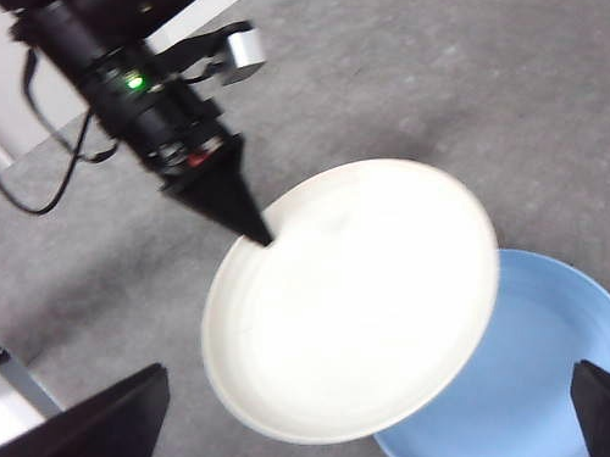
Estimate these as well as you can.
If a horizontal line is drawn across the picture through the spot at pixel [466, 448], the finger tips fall above it.
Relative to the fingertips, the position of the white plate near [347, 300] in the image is higher.
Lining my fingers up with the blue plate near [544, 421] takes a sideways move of 11.9 centimeters right.
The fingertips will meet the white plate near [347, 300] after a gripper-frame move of 1.5 centimeters left, 8.8 centimeters down and 21.4 centimeters forward.
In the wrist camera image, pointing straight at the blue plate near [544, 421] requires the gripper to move down.
